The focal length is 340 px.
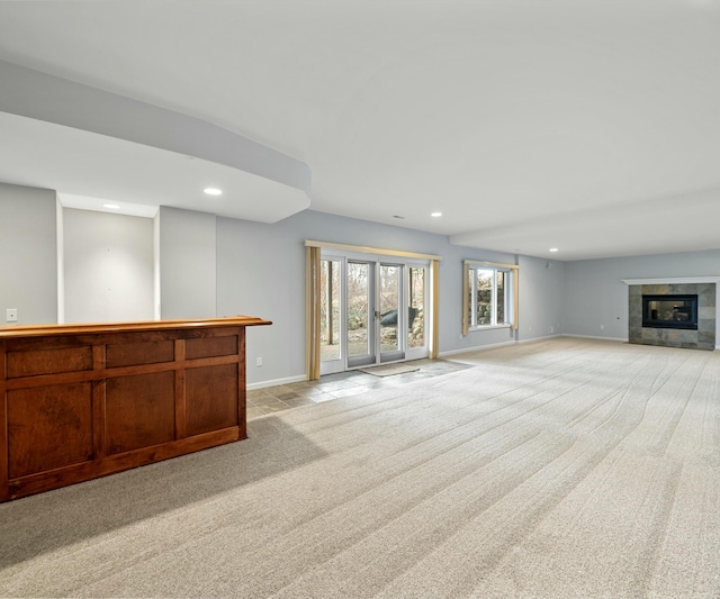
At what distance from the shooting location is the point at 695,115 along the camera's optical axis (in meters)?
2.46

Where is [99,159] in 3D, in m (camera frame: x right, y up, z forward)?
(-1.94, 1.05, 2.54)

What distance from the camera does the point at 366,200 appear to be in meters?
4.67

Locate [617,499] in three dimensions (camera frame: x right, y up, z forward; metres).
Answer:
(1.56, -1.22, 2.08)

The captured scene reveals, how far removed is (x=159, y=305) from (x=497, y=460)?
379 centimetres

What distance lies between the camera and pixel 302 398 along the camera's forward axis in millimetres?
4195

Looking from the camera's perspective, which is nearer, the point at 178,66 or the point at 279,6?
the point at 279,6

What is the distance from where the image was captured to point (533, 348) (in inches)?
319

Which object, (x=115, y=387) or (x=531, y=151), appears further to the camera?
(x=531, y=151)

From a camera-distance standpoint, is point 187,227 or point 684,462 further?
point 187,227

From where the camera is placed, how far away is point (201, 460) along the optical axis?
2.62 metres

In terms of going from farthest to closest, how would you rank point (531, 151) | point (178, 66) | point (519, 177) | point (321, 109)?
1. point (519, 177)
2. point (531, 151)
3. point (321, 109)
4. point (178, 66)

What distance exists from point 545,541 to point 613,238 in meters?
6.62

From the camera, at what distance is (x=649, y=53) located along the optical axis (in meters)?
1.85

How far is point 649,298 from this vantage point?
8.92 metres

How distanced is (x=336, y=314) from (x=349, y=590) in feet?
14.1

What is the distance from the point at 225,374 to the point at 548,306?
31.9 feet

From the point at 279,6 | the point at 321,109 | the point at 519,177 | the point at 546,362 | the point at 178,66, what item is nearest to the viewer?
the point at 279,6

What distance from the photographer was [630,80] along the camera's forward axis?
2076 millimetres

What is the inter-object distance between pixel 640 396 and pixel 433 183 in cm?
368

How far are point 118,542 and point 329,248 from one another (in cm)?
420

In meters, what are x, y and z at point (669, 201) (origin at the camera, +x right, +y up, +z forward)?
(4.01, 1.27, 4.42)

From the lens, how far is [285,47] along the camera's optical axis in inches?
72.0
